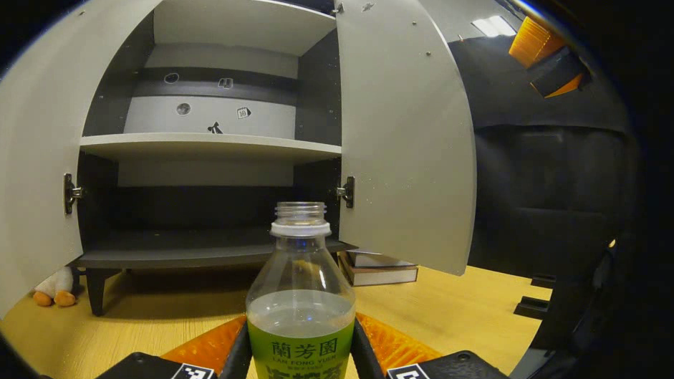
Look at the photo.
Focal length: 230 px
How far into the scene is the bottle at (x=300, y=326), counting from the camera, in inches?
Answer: Around 3.3 inches.
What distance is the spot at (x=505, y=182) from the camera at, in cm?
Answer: Around 92.1 centimeters.
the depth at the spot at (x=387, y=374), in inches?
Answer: Around 2.3 inches.
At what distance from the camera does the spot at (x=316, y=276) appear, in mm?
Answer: Around 100 millimeters.
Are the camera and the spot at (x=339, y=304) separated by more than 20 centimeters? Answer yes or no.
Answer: No.
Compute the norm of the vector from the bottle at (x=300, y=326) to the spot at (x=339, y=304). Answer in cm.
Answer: Around 2.2 centimeters.
